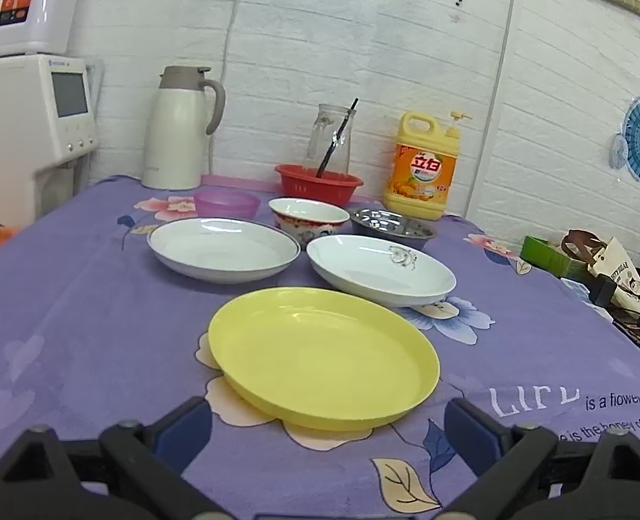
measured depth of point (387, 372) (metres):
0.320
the purple tablecloth at pixel (74, 322) camera distance (metres):
0.306
measured depth of the yellow plate at pixel (324, 356) (metres):
0.331
point (243, 109) depth value (metres):
0.900
estimated depth of point (39, 346) (metres):
0.267
more remote of point (552, 327) and point (19, 320):
point (552, 327)
point (616, 98) camera distance (metres):
1.002
